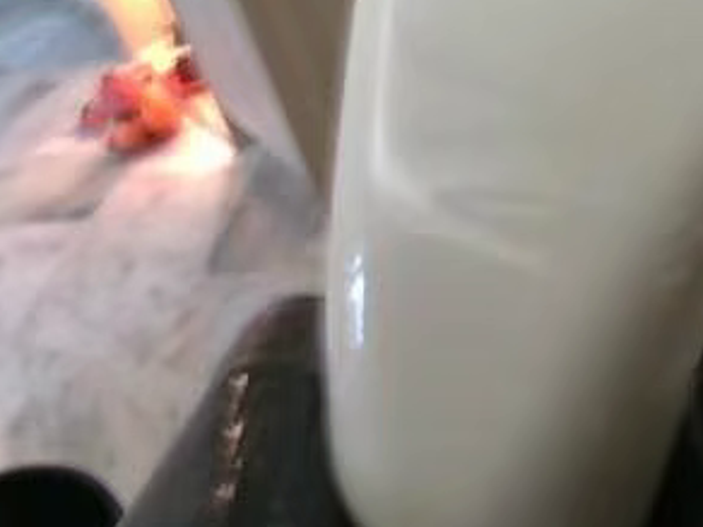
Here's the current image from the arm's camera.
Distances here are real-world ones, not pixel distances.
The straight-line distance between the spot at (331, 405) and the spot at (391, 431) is 5 mm.
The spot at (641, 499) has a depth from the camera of 59 mm.
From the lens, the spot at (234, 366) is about 68 mm away.
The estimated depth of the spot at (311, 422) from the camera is 62 mm.
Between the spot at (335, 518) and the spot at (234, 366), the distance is 15 mm.
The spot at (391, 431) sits 58 mm from the camera.
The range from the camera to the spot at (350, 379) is 60 mm.
